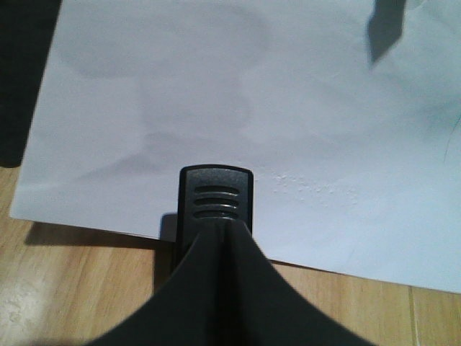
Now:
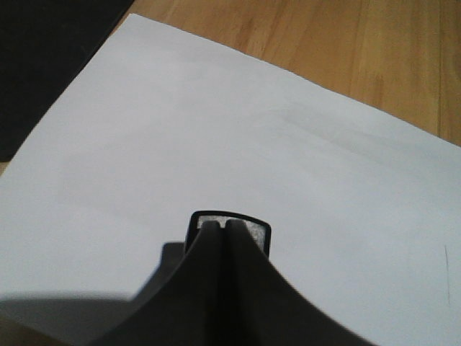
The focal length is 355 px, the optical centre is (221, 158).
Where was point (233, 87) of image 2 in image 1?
[207, 81]
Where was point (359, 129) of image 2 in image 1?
[322, 102]
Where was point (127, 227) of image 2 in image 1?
[130, 208]
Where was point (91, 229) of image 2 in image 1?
[99, 213]
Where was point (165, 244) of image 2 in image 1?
[162, 217]
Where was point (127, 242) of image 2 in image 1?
[132, 220]
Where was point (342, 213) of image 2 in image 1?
[316, 174]
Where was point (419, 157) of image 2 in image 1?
[378, 119]
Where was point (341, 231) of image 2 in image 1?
[316, 189]
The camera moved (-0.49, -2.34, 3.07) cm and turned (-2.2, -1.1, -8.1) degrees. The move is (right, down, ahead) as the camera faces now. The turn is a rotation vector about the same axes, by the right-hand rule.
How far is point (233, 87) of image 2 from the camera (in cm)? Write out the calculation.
Same point in image 1: (207, 81)
Lens distortion: small
With the camera's turn undone = (207, 81) rotated by (2.2, 1.1, 8.1) degrees = (226, 66)
Disparity in y = 66 - 87 = -21 px
Pixels from centre = 66 - 158 = -92 px
Depth = (focal length * move down - pixels from centre * move ahead) / disparity = (355 * (-2.34) - (-92) * 3.07) / (-21) = (-830.7 - (-282.44)) / (-21) = -548.26 / (-21) = 26.1 cm
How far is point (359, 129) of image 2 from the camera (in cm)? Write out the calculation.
Same point in image 1: (322, 102)
Lens distortion: small
With the camera's turn undone = (322, 102) rotated by (2.2, 1.1, 8.1) degrees = (338, 103)
Disparity in y = 103 - 129 = -26 px
Pixels from centre = 103 - 158 = -55 px
Depth = (focal length * move down - pixels from centre * move ahead) / disparity = (355 * (-2.34) - (-55) * 3.07) / (-26) = (-830.7 - (-168.85)) / (-26) = -661.85 / (-26) = 25.5 cm
